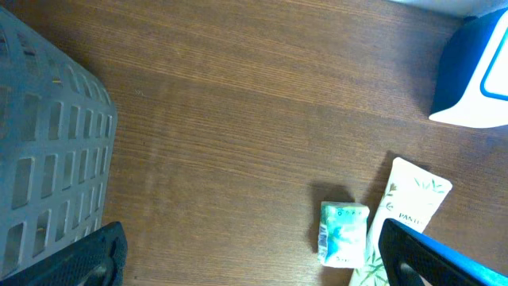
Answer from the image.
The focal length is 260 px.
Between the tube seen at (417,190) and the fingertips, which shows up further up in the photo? In the photo, the tube seen at (417,190) appears further up.
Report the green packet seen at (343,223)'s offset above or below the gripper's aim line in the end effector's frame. The gripper's vertical error to the green packet seen at (343,223), expressed in its own frame, is 14.3 cm down.
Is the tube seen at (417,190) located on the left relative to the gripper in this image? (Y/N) N
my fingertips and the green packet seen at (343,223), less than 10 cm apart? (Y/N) N
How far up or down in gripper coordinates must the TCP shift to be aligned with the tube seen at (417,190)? The TCP, moving up or down in the end effector's frame to center on the tube seen at (417,190), needs to go 11.5 cm down.
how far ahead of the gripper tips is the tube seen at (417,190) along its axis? The forward distance from the fingertips along the gripper's axis to the tube seen at (417,190) is 18.4 cm.
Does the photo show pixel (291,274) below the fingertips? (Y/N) Y.
